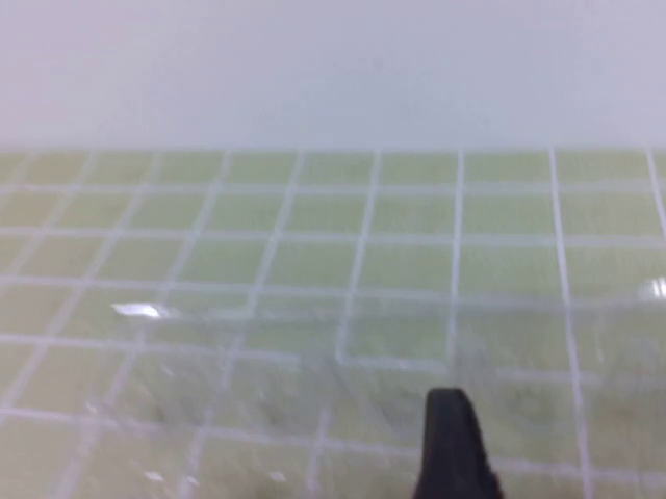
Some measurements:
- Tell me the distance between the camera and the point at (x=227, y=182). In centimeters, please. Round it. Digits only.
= 39
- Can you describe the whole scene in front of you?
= I see a green surface marked with a grid of pale lines, with a plain whitish background behind it. A wide, see-through object with shiny highlights lies across the surface, and the grid shows through it.
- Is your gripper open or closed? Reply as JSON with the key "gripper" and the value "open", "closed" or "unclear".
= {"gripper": "unclear"}
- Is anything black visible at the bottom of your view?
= Yes, something black sticks up from the bottom edge.
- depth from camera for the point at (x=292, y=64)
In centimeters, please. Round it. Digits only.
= 35
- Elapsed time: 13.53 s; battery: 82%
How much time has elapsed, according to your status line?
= 13.53 s
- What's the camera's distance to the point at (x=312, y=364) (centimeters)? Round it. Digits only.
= 28
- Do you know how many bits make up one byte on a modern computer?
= Eight bits
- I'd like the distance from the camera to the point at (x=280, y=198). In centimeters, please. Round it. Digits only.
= 37
